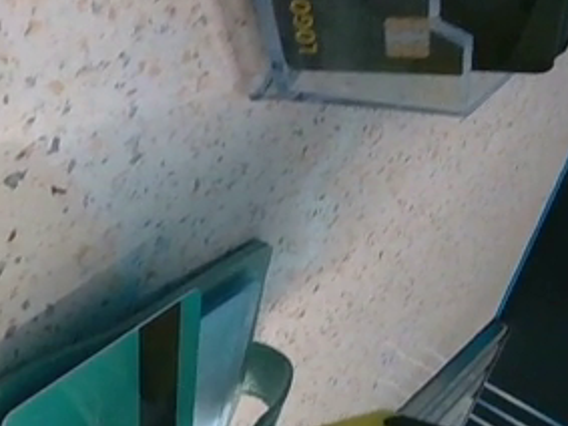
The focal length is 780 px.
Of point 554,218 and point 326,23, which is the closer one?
point 326,23

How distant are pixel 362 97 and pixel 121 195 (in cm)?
5.6

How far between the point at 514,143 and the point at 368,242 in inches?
6.06

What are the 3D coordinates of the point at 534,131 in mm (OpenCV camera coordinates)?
(134, -44, 443)

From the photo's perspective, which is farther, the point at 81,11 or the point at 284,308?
the point at 284,308

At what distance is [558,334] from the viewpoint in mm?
675

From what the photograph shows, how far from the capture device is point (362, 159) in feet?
0.855

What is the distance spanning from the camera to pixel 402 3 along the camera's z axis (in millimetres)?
146

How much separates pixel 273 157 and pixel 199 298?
0.150 feet

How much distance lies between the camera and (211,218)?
0.196 meters

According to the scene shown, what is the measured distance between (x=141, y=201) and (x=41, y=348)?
0.038 metres

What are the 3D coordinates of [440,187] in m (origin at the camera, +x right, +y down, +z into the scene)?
(0.066, -0.011, 0.348)

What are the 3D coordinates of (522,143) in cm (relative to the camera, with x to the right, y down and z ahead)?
(12.5, -3.7, 43.3)

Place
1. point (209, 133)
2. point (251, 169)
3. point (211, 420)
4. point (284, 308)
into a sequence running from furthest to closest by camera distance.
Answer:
point (284, 308)
point (211, 420)
point (251, 169)
point (209, 133)

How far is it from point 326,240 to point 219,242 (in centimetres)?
6.8

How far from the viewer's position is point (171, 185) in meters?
0.175

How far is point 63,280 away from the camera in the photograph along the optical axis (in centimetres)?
15.7

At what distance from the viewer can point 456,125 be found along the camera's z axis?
326 millimetres

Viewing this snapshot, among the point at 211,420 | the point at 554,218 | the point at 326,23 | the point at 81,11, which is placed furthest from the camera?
the point at 554,218

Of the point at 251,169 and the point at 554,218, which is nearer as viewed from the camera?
the point at 251,169

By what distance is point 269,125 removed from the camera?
7.86 inches

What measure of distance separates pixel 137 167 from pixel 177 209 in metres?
0.023

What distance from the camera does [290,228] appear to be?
23.8 centimetres
